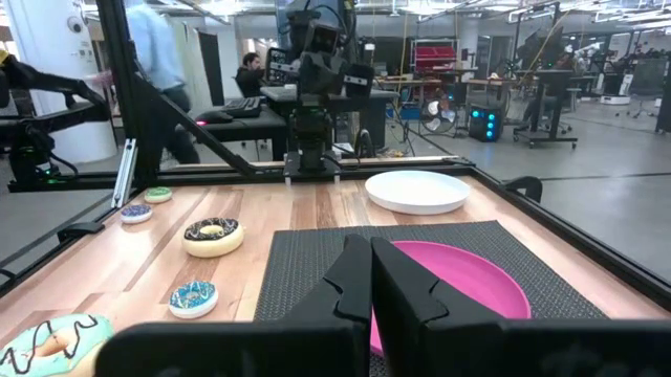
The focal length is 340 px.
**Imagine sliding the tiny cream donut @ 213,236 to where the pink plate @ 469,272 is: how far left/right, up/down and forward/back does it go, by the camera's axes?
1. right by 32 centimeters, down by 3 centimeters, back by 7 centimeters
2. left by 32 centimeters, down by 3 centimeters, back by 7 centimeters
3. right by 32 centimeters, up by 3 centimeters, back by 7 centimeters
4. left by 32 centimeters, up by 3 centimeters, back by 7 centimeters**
1

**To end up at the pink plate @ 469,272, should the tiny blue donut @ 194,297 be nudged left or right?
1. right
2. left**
1

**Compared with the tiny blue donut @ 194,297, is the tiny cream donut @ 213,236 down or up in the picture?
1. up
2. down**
1

